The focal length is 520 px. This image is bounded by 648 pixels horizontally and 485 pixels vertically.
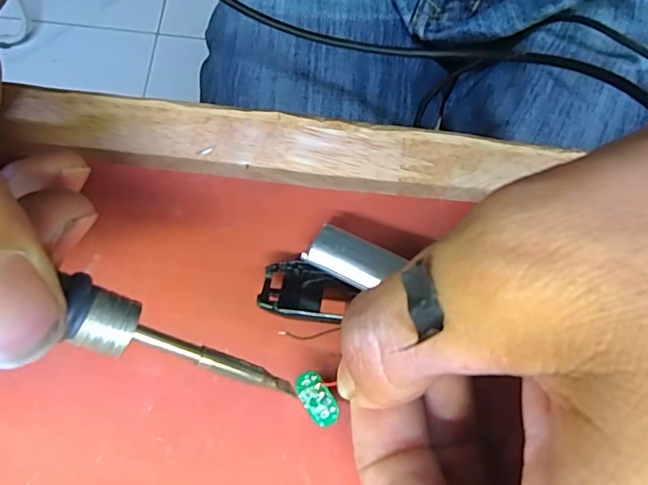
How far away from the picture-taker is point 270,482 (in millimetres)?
130

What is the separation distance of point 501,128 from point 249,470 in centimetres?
24.3

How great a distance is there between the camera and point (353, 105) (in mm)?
299

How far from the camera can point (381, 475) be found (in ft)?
0.344

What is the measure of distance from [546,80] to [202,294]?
241 mm

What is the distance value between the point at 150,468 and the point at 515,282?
4.23 inches

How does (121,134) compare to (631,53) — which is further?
(631,53)

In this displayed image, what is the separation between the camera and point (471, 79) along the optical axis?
373 millimetres

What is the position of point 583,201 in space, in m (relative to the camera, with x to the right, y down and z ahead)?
(0.033, -0.005, 0.065)

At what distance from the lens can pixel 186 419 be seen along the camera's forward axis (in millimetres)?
133

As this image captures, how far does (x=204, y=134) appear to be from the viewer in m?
0.159

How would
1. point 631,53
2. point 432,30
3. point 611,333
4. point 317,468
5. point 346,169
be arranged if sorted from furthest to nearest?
point 432,30, point 631,53, point 346,169, point 317,468, point 611,333

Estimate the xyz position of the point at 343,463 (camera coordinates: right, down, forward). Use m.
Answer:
(0.005, 0.055, 0.130)

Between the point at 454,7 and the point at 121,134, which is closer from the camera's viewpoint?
the point at 121,134

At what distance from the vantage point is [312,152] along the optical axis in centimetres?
15.7

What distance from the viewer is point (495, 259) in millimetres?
68

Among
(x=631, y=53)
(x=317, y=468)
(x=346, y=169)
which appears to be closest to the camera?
(x=317, y=468)

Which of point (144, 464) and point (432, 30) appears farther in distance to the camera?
point (432, 30)

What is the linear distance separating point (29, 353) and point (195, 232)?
66 mm

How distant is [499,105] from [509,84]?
0.016m

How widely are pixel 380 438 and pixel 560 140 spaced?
0.720 feet

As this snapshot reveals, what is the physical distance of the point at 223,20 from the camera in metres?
0.332

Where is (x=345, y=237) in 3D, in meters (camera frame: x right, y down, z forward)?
(0.006, -0.001, 0.133)
